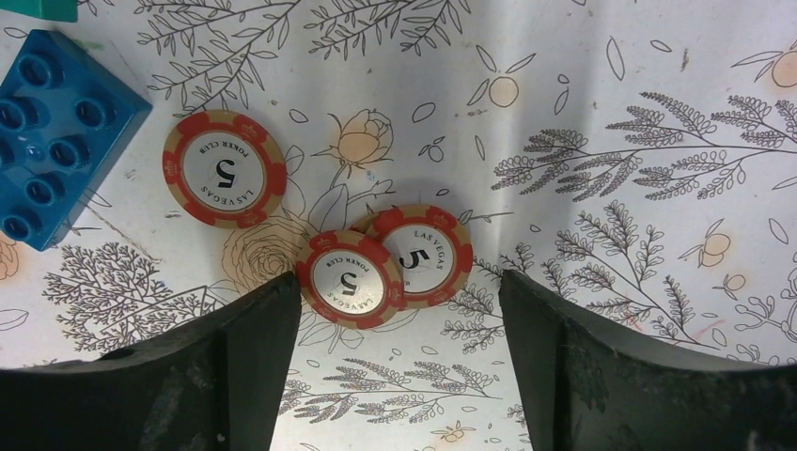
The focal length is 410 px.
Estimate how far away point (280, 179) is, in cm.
13.4
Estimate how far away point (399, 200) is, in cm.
14.0
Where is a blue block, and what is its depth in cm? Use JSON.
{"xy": [73, 113], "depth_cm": 11.4}
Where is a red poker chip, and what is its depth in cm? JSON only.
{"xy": [419, 230], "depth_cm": 13.6}
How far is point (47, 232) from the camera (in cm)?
13.2
